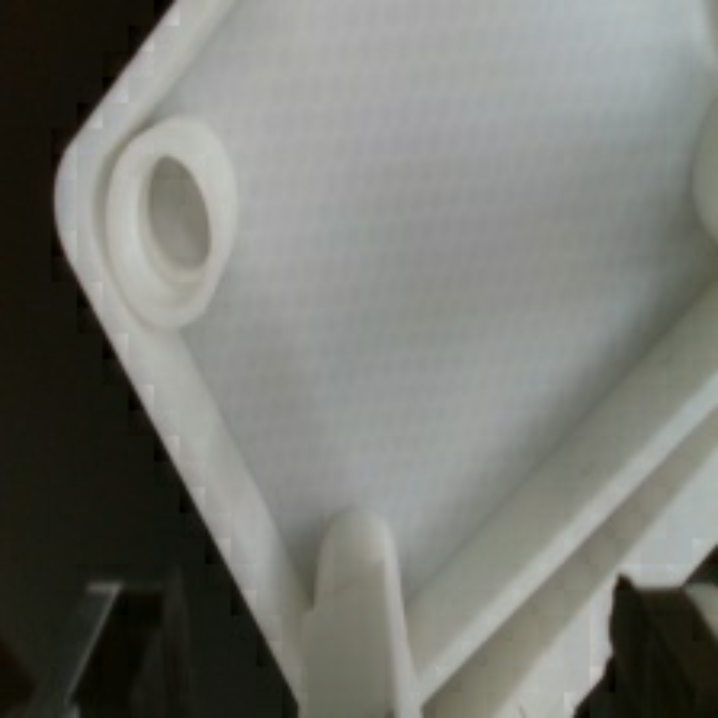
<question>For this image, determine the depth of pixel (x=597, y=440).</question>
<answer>Roughly 18.7 centimeters from the viewpoint.</answer>
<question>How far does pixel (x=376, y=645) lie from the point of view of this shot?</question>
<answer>Depth: 14.9 centimeters.</answer>
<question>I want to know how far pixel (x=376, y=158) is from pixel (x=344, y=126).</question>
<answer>Somewhere around 1.2 centimeters.</answer>
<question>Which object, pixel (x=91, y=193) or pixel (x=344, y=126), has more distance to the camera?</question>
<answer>I'd go with pixel (x=344, y=126).</answer>
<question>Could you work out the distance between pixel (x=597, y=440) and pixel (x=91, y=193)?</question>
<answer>It comes to 17.5 centimeters.</answer>
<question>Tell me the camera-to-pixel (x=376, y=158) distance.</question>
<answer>Its depth is about 17.1 centimeters.</answer>
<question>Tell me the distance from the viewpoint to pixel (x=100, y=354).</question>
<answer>Approximately 18.1 centimeters.</answer>
